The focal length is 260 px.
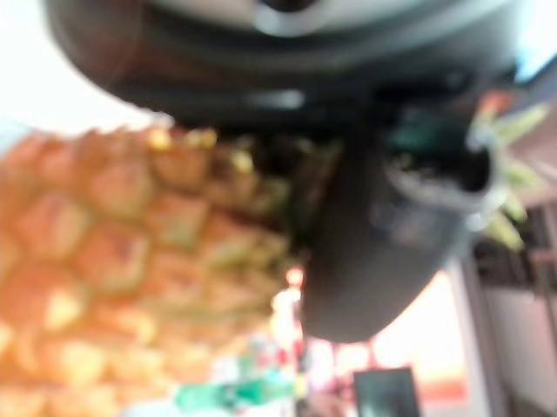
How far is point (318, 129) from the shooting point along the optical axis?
0.067 metres

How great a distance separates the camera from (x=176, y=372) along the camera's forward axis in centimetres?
7.5

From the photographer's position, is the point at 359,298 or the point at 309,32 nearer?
the point at 309,32

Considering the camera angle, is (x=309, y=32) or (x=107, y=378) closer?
(x=309, y=32)

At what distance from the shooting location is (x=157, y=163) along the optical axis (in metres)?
0.068

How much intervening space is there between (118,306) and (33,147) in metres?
0.049

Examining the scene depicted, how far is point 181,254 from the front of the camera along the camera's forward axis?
0.216 ft

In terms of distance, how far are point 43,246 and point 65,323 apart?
0.74 inches

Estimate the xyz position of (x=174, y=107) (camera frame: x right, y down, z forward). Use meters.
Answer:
(-0.027, -0.025, 0.060)

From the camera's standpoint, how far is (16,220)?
0.061m

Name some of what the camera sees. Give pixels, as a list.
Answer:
- pineapple [105,261]

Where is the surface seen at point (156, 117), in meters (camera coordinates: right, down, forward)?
(-0.033, -0.025, 0.064)

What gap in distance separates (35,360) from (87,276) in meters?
0.023

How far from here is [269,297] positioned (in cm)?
7.7

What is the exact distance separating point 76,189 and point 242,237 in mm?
42

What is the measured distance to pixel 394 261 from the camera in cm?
5.8

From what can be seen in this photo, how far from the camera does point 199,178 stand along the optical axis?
0.069 m
